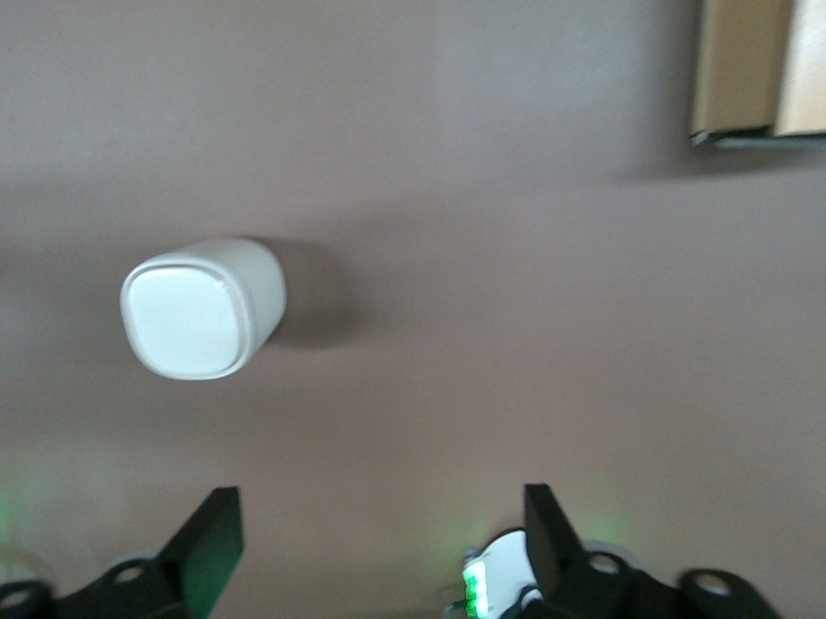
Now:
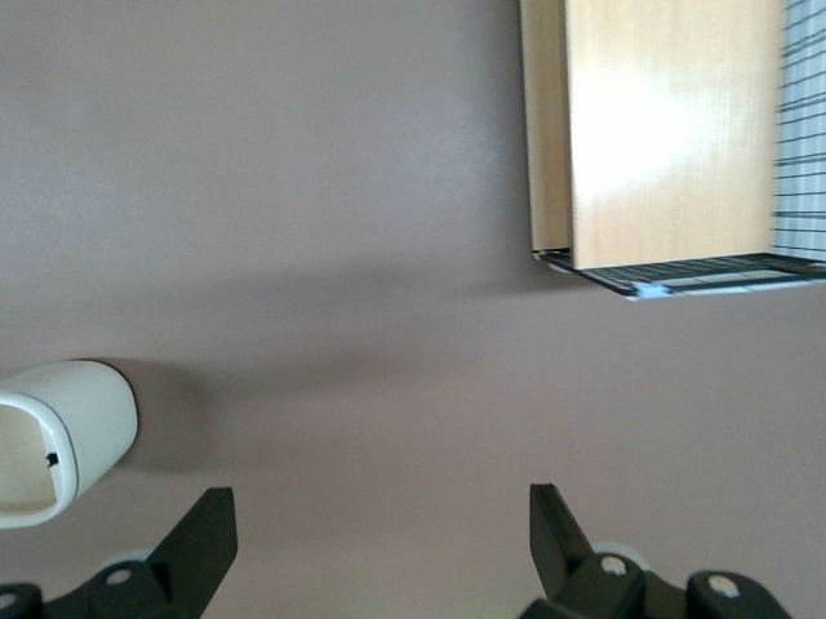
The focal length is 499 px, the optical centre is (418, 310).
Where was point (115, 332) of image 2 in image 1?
[267, 210]
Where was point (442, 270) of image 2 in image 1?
[593, 152]
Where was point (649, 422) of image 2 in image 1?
[787, 317]
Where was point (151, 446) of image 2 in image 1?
[296, 322]
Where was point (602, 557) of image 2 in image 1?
on the gripper
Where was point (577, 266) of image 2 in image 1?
[778, 133]
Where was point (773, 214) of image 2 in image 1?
out of view
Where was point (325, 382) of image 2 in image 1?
[466, 265]
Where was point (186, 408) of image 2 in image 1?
[330, 286]
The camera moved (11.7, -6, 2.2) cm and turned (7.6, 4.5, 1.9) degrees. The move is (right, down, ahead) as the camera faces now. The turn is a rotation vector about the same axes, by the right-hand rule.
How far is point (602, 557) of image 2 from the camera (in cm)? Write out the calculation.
Match in image 1: it moves with the camera, so can't triangulate
Estimated depth ~ 9.8 cm
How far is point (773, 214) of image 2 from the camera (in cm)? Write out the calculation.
Match in image 1: out of view, so can't triangulate
Estimated depth ~ 37.6 cm
